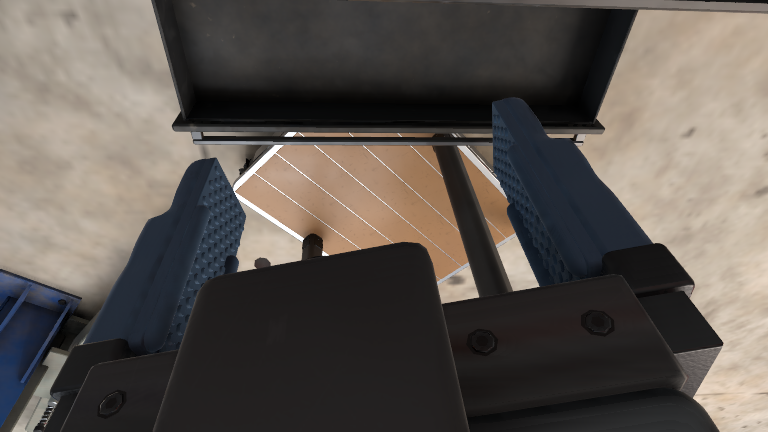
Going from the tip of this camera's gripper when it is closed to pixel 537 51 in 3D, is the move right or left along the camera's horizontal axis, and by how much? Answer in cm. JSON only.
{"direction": "right", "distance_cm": 22.4}

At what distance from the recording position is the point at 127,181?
1340mm

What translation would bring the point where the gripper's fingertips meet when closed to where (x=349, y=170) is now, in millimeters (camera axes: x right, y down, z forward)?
(-87, -106, 1047)

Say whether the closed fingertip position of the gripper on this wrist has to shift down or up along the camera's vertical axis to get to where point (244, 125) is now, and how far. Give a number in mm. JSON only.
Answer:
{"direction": "up", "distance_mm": 102}

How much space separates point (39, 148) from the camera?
1249mm

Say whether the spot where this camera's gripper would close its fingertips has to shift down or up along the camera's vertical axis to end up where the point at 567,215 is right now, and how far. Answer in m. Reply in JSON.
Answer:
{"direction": "down", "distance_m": 0.019}

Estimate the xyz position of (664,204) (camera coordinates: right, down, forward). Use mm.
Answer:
(1001, -41, 1558)

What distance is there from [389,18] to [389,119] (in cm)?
12.9

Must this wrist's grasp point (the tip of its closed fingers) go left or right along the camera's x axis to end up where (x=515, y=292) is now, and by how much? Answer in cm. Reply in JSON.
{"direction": "right", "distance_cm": 3.1}

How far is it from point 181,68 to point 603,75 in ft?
1.864

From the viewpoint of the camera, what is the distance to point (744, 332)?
2134 mm

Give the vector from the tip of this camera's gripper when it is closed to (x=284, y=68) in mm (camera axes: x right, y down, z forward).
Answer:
(-129, -185, 447)

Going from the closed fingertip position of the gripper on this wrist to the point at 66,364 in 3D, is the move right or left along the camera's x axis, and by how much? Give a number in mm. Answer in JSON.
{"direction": "left", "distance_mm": 57}

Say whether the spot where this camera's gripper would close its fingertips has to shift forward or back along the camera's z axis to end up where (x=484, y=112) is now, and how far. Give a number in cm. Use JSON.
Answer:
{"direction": "forward", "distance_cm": 48.1}

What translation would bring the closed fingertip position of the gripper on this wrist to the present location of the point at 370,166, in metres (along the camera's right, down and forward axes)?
(-0.029, -0.117, 1.043)

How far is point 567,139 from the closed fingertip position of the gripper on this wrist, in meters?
0.070

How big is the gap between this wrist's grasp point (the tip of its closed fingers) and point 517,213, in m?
0.057

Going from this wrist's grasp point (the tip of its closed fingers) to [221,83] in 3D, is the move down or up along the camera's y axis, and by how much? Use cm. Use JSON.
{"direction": "up", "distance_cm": 16.6}

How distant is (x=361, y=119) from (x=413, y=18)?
147 mm

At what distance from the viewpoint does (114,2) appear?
3.364ft
